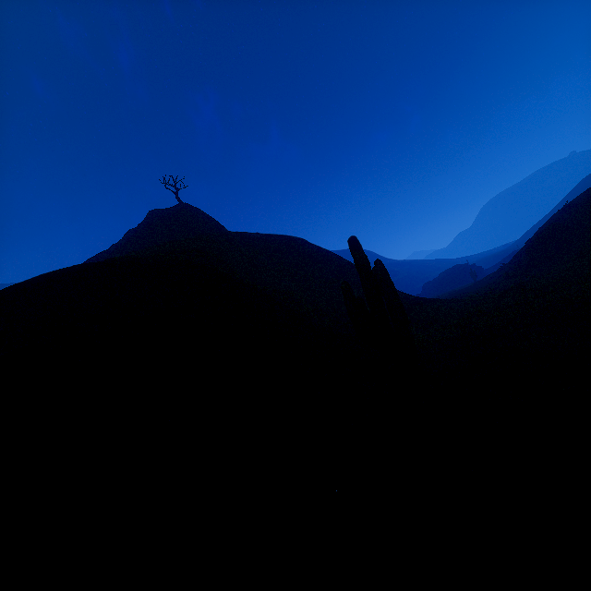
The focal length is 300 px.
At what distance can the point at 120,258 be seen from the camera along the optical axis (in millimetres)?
11828

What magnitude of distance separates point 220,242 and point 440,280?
65742mm

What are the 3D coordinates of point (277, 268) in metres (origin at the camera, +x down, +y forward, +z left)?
(-2.31, 25.08, 1.53)

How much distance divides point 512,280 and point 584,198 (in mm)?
14162

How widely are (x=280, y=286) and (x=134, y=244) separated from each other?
18.5 meters

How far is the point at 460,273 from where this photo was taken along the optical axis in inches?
2813

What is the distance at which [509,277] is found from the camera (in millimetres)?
27453

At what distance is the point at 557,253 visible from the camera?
22.5 meters

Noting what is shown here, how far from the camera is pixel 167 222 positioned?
101 feet

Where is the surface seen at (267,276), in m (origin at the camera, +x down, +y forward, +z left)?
(-1.43, 22.27, 2.12)

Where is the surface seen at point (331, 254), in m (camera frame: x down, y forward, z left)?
(-4.03, 28.97, -3.58)

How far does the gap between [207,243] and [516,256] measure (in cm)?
3222

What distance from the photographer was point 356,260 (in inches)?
331

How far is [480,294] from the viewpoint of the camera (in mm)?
26031

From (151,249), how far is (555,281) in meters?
23.7

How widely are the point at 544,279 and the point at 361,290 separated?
1163cm

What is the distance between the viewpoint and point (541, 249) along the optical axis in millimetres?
23688

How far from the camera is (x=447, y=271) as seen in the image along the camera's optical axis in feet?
250
